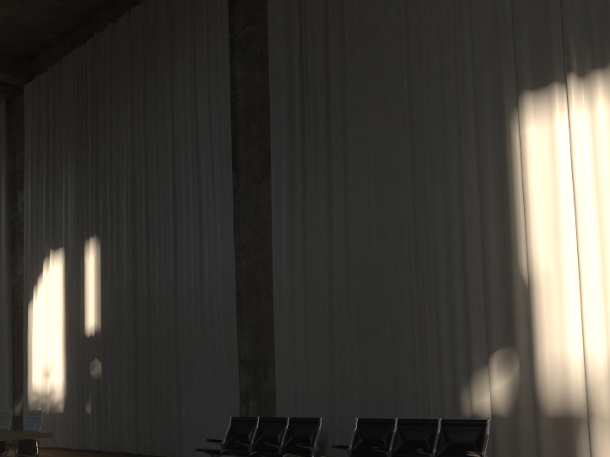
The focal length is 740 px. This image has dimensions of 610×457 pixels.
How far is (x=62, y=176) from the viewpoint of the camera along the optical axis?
54.0ft

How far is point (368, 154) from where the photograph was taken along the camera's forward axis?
10.2 meters

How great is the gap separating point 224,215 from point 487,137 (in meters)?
4.87

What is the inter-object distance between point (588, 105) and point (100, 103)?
1036 cm

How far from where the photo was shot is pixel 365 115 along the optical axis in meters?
10.3

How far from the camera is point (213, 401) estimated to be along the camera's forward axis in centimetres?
1189

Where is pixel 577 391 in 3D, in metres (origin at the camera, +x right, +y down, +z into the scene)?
(2.86, 1.71, 7.70)

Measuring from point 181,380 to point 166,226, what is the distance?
2807 mm

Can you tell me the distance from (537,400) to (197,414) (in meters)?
6.13

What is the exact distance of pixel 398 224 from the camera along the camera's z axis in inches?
380

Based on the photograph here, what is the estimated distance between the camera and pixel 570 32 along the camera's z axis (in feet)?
27.3

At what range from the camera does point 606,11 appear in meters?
8.13

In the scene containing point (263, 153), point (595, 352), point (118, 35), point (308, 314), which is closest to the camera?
point (595, 352)

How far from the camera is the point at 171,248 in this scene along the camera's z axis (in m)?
13.1

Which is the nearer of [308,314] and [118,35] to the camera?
[308,314]

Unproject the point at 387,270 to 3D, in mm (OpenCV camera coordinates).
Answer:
(1076, 550, 9714)

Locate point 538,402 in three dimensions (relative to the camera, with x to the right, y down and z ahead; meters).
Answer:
(2.52, 1.87, 7.90)

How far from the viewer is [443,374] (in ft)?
29.0

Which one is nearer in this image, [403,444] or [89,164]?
[403,444]

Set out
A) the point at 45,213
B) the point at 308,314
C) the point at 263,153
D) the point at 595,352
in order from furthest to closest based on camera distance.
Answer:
the point at 45,213, the point at 263,153, the point at 308,314, the point at 595,352

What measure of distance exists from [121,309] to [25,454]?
16.8ft

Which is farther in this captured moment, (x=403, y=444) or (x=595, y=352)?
(x=403, y=444)

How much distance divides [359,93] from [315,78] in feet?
3.25
